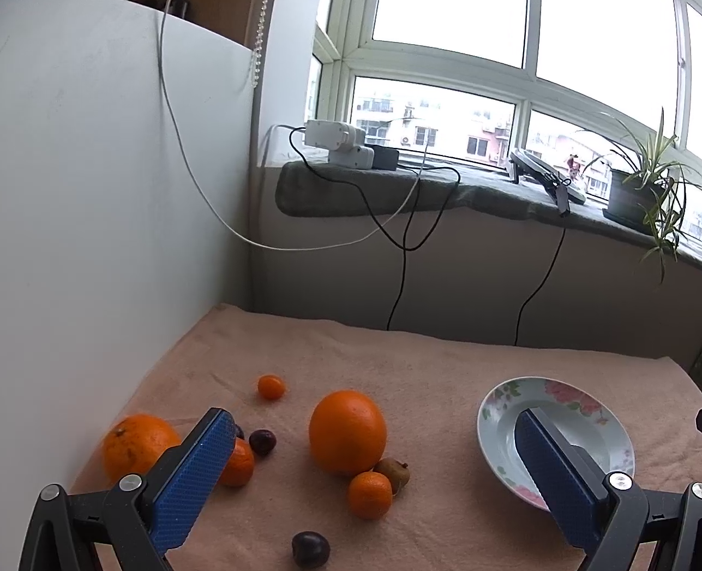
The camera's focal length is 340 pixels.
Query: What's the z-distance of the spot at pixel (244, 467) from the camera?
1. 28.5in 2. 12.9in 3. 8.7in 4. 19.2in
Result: 3. 8.7in
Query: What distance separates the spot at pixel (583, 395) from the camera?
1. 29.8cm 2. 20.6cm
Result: 1. 29.8cm
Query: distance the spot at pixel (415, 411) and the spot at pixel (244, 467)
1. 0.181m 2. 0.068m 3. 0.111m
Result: 1. 0.181m
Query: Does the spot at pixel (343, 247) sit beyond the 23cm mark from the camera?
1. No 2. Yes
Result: 2. Yes
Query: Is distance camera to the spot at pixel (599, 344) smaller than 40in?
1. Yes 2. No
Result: 1. Yes
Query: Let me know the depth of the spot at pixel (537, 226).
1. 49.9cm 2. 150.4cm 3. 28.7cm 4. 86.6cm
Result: 1. 49.9cm
